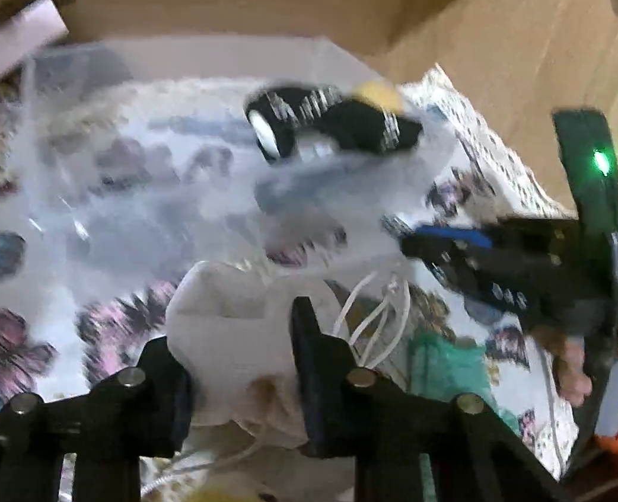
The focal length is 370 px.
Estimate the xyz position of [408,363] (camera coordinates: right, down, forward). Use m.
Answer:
(0.057, 0.063, 0.195)

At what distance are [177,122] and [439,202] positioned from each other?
0.238 meters

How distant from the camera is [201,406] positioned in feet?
0.291

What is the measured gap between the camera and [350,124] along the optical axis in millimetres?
157

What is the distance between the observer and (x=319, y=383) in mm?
79

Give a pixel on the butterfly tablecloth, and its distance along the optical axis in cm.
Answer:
(10, 344), 12.3 cm

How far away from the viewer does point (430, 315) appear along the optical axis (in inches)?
8.83

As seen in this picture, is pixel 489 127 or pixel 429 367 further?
pixel 489 127

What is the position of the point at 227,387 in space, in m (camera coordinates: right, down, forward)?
(-0.020, 0.035, 0.087)

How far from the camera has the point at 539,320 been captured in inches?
6.09

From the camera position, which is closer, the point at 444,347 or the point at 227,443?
the point at 227,443

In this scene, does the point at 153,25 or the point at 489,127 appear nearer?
the point at 153,25

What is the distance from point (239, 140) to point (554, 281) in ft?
0.800

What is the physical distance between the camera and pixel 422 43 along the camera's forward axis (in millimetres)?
421

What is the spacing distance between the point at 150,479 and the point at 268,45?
0.306 metres

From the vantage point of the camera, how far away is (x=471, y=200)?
1.082ft

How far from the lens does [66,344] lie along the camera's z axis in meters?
0.136

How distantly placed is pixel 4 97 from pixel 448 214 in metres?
0.376
